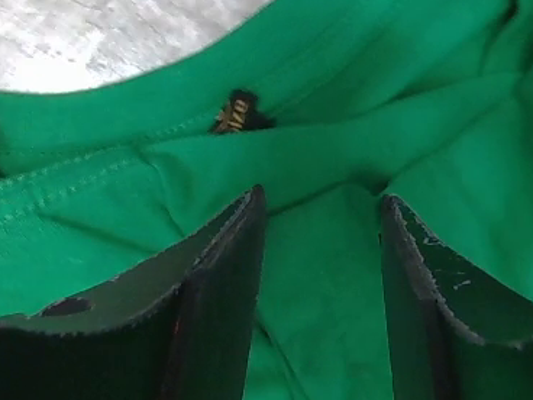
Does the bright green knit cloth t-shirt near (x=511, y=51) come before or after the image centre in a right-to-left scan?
before

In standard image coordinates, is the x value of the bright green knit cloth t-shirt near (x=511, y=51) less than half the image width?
no

